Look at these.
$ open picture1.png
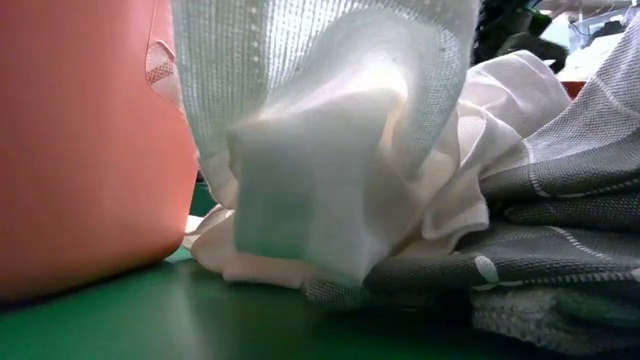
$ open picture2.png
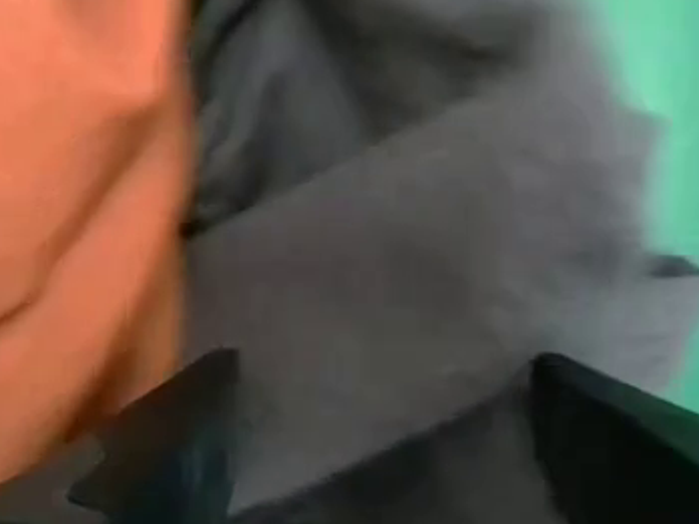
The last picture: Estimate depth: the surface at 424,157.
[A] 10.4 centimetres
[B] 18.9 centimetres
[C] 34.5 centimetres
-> [A] 10.4 centimetres
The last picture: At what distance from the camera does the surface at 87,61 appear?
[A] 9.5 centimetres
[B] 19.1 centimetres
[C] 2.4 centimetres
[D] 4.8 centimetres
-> [A] 9.5 centimetres
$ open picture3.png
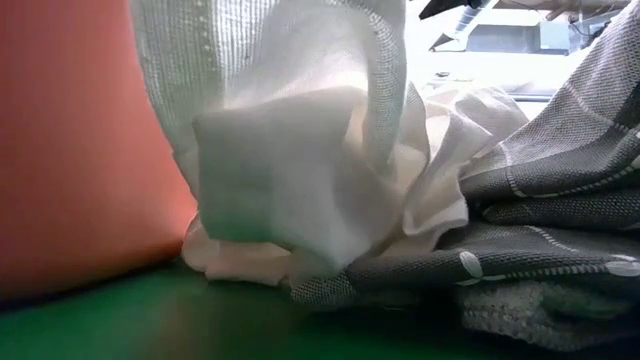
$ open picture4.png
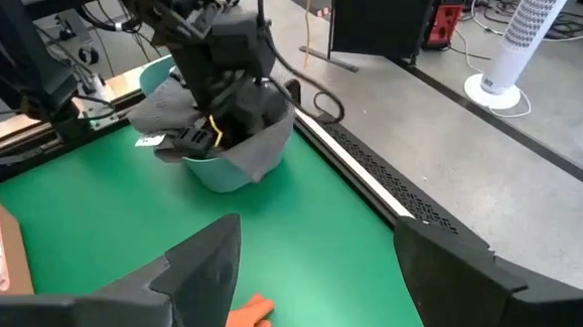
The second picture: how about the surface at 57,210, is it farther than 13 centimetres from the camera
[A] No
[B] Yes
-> [A] No
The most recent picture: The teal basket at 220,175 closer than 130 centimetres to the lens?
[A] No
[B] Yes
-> [B] Yes
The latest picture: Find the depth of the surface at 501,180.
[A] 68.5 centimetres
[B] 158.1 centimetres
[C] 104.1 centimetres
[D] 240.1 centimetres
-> [B] 158.1 centimetres
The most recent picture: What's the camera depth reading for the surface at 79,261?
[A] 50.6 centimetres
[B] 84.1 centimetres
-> [A] 50.6 centimetres
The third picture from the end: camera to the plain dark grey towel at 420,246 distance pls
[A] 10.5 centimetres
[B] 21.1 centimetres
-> [A] 10.5 centimetres
